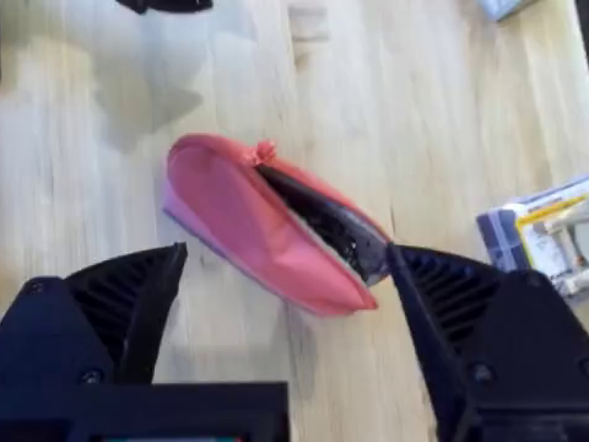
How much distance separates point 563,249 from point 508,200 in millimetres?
80

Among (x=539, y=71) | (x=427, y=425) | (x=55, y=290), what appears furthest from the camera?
(x=539, y=71)

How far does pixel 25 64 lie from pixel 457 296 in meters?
0.445

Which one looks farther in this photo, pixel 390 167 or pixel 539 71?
pixel 539 71

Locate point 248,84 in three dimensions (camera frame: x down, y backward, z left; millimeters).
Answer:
(-146, -476, 49)

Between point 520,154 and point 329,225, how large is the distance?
317mm

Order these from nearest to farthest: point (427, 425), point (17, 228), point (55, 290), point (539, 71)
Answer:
point (55, 290) → point (17, 228) → point (427, 425) → point (539, 71)

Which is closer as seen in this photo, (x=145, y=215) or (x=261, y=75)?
(x=145, y=215)

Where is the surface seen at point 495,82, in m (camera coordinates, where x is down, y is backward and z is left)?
(-0.174, -0.569, -0.252)

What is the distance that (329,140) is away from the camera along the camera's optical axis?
492mm

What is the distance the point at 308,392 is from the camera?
0.445 m

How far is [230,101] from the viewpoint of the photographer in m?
0.467

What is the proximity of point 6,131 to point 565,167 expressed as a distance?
0.634 m

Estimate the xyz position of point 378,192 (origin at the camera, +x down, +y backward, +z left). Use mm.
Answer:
(-32, -500, -93)

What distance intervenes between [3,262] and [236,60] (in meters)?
0.297

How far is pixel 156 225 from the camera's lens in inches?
16.85

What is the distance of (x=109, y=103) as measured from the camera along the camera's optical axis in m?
0.432

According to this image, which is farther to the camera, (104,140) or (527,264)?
(527,264)

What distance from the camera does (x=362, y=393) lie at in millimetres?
460

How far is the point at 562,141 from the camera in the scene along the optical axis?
58.6cm

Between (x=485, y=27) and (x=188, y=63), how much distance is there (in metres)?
0.383

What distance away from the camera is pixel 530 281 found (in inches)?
5.52

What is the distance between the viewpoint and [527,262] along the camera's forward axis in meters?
0.498
